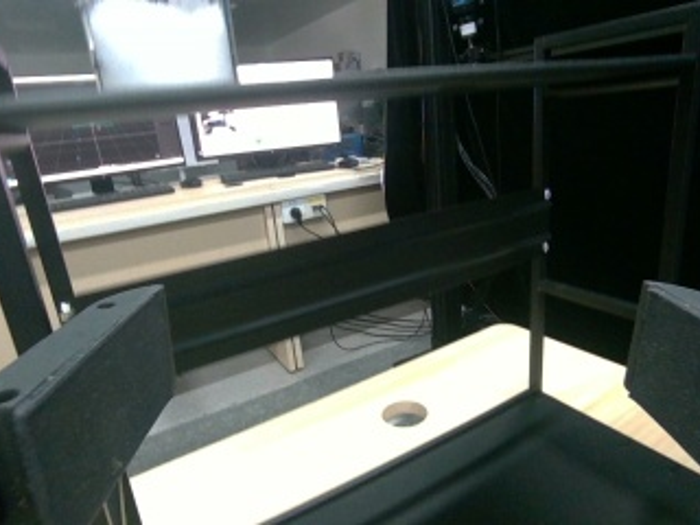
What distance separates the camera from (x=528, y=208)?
13.60 inches

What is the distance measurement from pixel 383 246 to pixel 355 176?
143.1cm

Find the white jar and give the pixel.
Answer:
(160, 38)

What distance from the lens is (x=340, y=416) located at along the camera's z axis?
425 mm

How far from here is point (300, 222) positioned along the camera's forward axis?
148.9 cm

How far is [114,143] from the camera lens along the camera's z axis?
1825 millimetres

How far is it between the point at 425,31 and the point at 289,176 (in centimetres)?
77.9

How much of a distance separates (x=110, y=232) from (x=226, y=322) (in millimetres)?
1219

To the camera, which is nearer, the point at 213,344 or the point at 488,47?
the point at 213,344

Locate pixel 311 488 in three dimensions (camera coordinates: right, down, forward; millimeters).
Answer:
(-28, 166, 348)

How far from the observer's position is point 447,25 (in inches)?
50.04

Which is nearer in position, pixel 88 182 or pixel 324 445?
pixel 324 445

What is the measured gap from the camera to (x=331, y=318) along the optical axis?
28.8 centimetres

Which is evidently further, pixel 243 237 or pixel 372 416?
pixel 243 237

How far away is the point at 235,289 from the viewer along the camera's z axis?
0.843ft

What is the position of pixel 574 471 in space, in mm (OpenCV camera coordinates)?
(153, 143, 319)

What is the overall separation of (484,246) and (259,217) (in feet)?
3.860

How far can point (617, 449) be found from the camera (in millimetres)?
333
